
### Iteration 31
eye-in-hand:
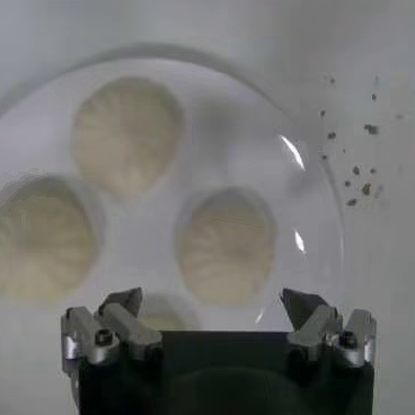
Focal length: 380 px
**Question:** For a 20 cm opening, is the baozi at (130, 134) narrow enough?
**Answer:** Yes.


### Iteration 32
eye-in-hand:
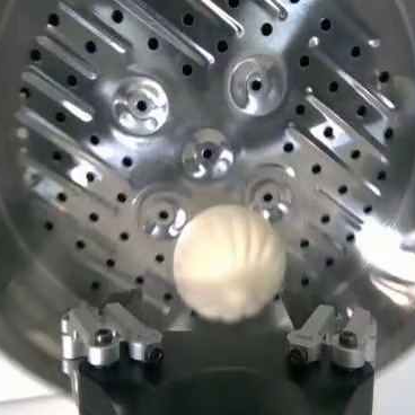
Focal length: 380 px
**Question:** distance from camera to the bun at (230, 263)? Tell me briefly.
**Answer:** About 23 cm.

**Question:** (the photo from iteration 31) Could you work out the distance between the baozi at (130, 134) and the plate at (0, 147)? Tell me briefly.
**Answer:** Looks like 10 cm.

